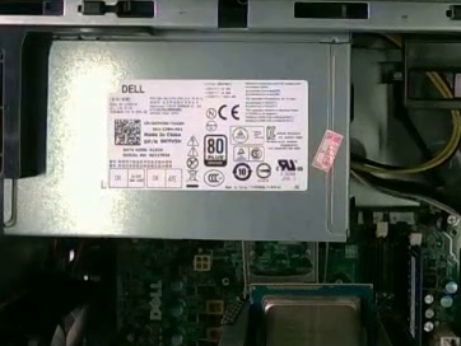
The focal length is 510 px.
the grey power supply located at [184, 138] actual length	0.116 metres
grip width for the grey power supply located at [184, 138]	0.077 metres
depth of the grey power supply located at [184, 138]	0.194 metres
